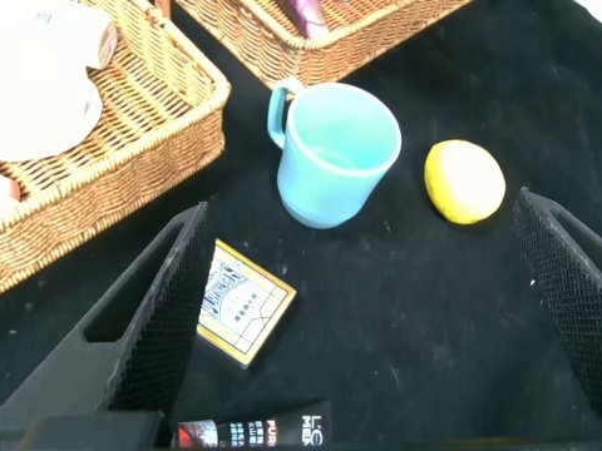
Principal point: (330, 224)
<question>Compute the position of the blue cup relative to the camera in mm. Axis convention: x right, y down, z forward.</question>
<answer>(1, -66, 332)</answer>
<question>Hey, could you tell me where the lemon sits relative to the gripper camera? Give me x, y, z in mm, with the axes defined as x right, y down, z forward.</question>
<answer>(114, -36, 345)</answer>
